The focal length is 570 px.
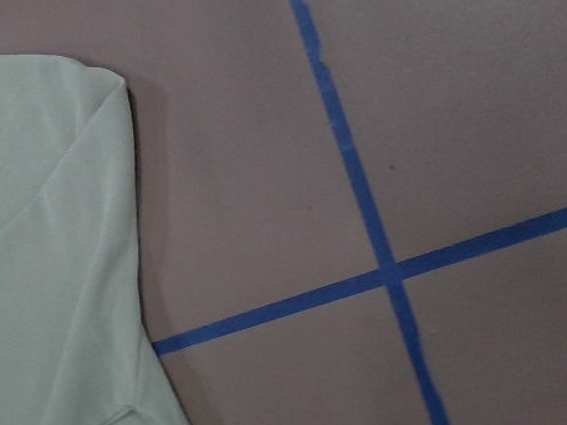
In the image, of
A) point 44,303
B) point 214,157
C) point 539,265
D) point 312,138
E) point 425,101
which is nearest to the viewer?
point 539,265

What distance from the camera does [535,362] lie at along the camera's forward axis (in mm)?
303

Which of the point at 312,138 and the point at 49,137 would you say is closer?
the point at 312,138

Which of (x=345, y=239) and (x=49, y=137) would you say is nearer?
(x=345, y=239)

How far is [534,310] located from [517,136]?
92 mm

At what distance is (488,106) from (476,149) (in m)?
0.024

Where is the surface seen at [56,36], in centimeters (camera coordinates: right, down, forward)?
(-16.7, -12.9, 41.7)

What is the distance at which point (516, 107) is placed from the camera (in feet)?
1.006

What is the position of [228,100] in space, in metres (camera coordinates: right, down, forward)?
(-0.036, -0.072, 0.367)

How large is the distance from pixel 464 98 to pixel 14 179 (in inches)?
12.74

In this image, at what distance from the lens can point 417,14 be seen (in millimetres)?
325

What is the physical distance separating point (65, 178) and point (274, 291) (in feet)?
0.566

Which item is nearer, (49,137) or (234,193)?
(234,193)

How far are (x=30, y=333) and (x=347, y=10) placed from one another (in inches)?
12.40

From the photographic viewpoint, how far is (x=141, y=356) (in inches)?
14.73

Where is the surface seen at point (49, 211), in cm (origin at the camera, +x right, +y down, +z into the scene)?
(-16.9, 0.0, 41.3)

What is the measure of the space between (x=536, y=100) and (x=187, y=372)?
26.5cm

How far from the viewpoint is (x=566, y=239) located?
0.978ft

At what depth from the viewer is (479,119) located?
313 mm

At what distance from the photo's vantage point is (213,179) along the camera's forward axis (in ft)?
1.215

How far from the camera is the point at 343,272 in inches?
13.35

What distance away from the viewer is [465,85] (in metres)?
0.316

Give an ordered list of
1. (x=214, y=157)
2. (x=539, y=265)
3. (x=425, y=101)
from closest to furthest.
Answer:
(x=539, y=265) → (x=425, y=101) → (x=214, y=157)
